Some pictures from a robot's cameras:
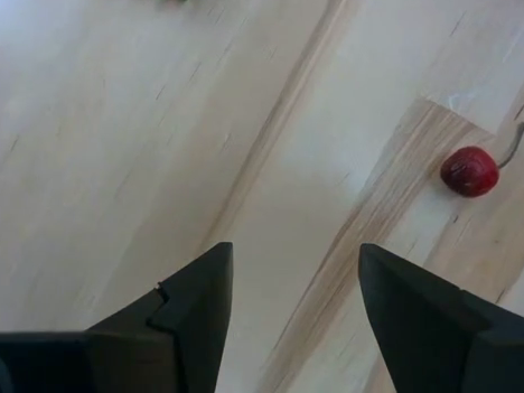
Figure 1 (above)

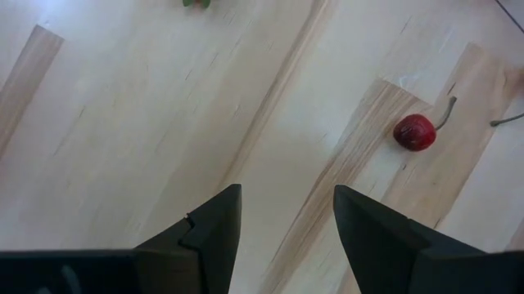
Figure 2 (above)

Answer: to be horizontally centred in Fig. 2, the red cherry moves left.
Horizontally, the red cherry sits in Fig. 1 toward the right.
